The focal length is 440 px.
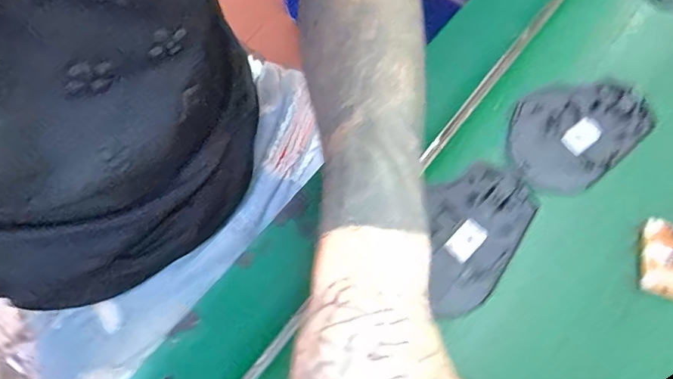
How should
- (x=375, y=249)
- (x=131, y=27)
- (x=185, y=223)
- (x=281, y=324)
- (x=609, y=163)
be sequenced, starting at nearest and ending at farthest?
(x=375, y=249) → (x=131, y=27) → (x=281, y=324) → (x=609, y=163) → (x=185, y=223)

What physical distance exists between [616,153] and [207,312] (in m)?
0.29

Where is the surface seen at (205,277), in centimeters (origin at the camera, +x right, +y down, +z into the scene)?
(-12.8, 8.5, 43.3)

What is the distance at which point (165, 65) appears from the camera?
0.855 feet

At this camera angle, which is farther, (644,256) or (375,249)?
(644,256)

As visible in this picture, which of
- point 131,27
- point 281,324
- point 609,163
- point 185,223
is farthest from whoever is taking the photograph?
point 185,223

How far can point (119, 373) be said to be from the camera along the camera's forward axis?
0.40 meters

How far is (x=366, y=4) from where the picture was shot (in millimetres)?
245

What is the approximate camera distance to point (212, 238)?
441 mm

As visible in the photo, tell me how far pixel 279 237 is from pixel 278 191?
0.637ft

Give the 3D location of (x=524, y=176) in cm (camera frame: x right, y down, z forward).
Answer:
(12.8, -0.9, 30.0)

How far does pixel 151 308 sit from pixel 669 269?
412 mm

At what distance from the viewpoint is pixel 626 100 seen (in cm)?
31.9

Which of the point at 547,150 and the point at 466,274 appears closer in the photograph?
the point at 466,274

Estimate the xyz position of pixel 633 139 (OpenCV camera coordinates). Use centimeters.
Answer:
(20.7, -3.5, 30.7)

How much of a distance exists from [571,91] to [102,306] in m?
0.44

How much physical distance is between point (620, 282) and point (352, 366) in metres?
0.20

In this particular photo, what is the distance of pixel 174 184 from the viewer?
0.37m

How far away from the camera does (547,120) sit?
1.036 feet

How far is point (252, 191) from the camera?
46.0 cm

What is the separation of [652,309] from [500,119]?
156 millimetres

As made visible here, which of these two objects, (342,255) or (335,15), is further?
(335,15)

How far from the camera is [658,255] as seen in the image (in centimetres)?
27.6
